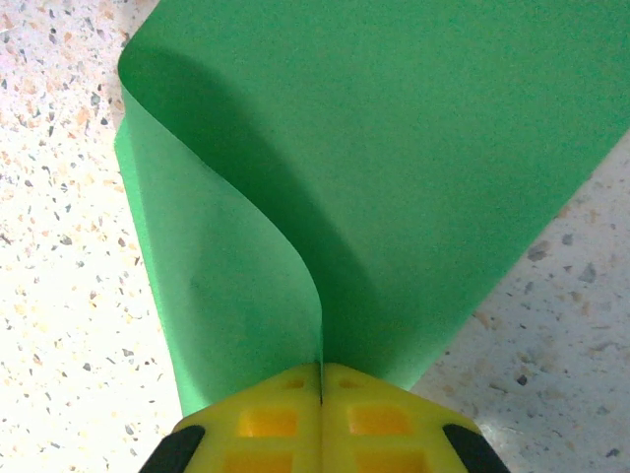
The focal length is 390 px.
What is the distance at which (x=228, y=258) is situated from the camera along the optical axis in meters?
0.096

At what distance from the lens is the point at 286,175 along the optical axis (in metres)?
0.089

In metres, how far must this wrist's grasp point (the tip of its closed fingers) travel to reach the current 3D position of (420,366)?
0.024

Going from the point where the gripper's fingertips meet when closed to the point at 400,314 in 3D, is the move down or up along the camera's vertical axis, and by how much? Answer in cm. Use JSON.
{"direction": "up", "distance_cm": 1.8}

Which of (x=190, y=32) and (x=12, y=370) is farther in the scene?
(x=12, y=370)

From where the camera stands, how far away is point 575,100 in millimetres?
70

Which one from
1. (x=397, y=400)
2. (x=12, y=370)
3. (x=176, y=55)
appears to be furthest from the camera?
(x=12, y=370)

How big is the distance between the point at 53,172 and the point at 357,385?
0.103 metres

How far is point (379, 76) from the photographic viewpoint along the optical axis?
0.260 ft

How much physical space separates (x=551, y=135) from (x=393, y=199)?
3.2 cm

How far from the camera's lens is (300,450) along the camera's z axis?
2.24 inches

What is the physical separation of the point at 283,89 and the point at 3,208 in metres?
0.099

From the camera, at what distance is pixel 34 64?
0.349 feet

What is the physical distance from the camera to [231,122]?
0.091 m

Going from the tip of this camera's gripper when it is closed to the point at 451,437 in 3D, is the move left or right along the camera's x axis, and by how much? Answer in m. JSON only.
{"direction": "right", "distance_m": 0.020}

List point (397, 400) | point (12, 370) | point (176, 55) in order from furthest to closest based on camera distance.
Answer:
point (12, 370) → point (176, 55) → point (397, 400)

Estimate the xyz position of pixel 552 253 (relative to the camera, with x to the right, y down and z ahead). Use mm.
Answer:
(47, 3, 76)

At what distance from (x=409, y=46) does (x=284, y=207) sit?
0.043 meters

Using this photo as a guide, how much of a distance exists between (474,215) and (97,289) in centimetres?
10.4

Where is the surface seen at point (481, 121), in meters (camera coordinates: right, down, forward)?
(0.032, -0.023, 0.075)

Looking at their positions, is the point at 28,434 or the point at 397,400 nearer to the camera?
the point at 397,400

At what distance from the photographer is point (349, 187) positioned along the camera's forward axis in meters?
0.085

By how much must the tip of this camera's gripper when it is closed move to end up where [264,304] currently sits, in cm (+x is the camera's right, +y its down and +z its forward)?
(-1.4, -1.9, 0.2)

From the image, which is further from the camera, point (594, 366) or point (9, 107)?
point (9, 107)

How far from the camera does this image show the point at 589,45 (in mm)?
68

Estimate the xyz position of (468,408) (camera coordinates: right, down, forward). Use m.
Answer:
(0.034, 0.038, 0.086)
